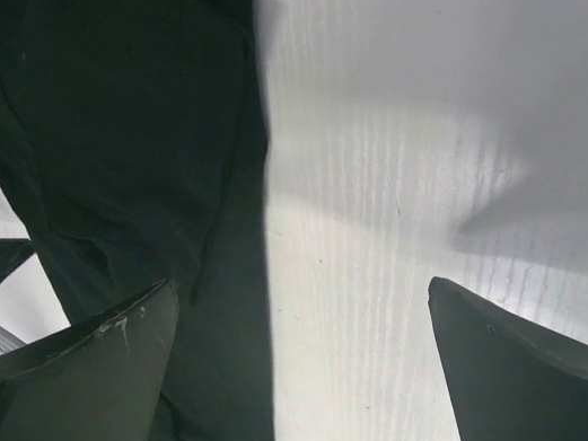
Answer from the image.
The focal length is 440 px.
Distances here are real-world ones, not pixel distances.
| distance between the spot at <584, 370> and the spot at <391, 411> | 0.194 metres. |
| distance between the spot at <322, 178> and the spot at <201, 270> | 0.108 metres. |
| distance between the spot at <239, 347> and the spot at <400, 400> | 0.104 metres. |
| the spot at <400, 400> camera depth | 0.237 metres. |
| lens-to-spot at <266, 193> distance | 0.205 metres. |
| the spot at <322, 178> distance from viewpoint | 0.185 metres. |
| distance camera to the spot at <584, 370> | 0.071 metres. |
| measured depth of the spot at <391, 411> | 0.246 metres. |
